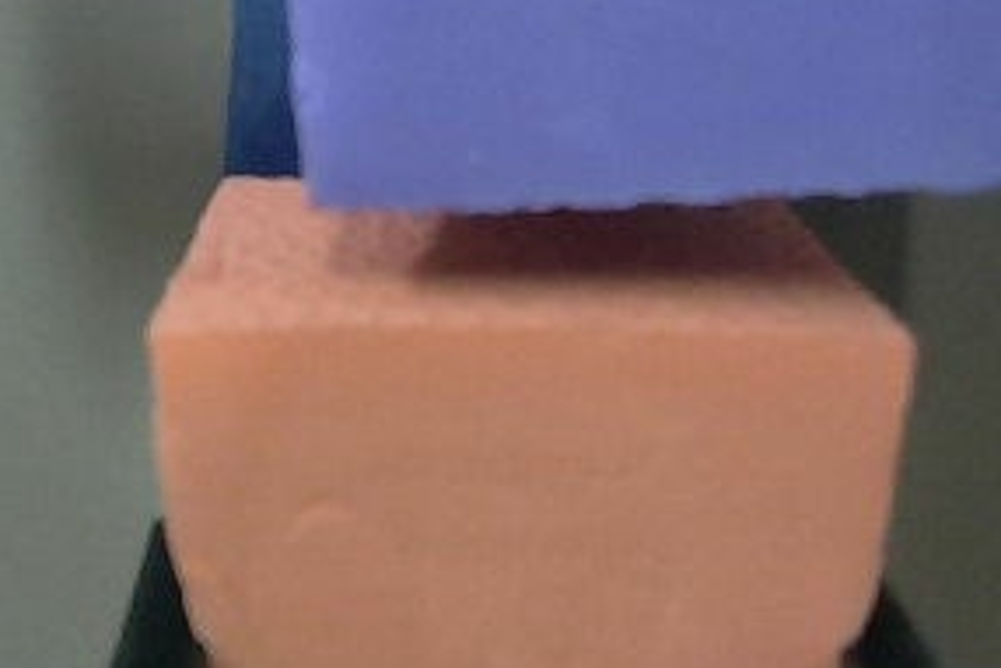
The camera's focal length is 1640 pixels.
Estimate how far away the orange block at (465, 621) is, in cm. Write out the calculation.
Actual size ≈ 5.0 cm
Endpoints: (190, 608), (844, 641)
Size in pixels = √((844 - 190)² + (641 - 608)²) = 655 px
Distance from the camera = focal length · actual size / size in pixels = 1640 · 5.0 / 655 = 12.5 cm
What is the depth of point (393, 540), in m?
0.12
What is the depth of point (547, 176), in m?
0.12
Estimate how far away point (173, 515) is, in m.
0.12
